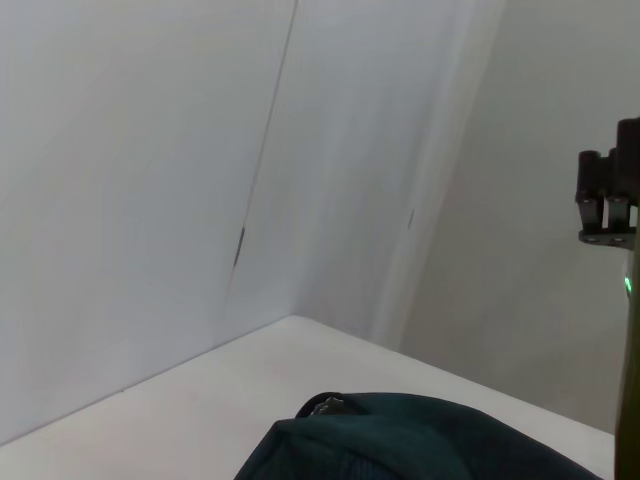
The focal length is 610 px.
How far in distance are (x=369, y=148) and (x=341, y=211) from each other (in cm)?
11.2

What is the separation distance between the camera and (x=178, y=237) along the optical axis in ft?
1.839

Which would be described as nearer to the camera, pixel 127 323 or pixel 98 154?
pixel 98 154

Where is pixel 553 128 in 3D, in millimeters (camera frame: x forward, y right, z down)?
(1597, 624, -299)

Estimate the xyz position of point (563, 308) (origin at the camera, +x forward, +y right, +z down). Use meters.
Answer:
(1.622, 0.660, 0.173)

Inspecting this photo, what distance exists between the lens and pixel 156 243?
0.532 metres

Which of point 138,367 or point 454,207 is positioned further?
point 454,207

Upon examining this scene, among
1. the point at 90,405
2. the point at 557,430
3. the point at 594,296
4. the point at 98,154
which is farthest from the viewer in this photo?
the point at 594,296

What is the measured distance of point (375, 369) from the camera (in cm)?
80.3

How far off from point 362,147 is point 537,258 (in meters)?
0.898

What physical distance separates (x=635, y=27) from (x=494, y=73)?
1.127 feet

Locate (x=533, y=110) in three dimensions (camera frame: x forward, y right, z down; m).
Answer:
(1.614, 0.578, -0.349)

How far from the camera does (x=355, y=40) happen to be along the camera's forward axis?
779 millimetres

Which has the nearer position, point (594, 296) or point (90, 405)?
point (90, 405)

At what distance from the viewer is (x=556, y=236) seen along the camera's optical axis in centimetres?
161.4

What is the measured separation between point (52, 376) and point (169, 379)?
0.524 feet

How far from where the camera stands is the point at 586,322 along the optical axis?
1602 mm

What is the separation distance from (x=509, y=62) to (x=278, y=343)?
1.187 metres

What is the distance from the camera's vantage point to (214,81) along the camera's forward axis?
20.94 inches

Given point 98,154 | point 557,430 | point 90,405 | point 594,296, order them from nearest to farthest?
point 98,154 → point 90,405 → point 557,430 → point 594,296

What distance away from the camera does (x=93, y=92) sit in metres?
0.411

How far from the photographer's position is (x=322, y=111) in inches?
29.77

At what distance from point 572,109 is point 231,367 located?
126.5 centimetres
